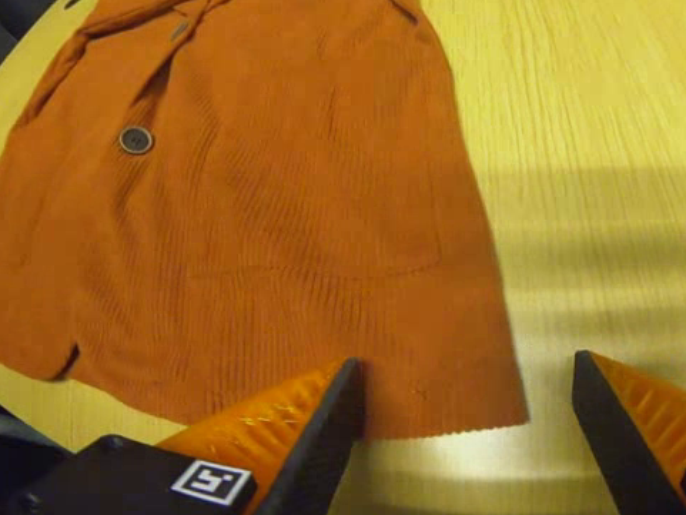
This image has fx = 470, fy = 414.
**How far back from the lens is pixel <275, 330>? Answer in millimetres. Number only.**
191

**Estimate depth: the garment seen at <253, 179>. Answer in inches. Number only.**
9.1

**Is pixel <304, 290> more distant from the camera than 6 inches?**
yes

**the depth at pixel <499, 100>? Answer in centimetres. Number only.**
20.2

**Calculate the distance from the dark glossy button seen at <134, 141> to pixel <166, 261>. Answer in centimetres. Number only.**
11.2

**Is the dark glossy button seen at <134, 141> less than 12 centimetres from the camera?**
no

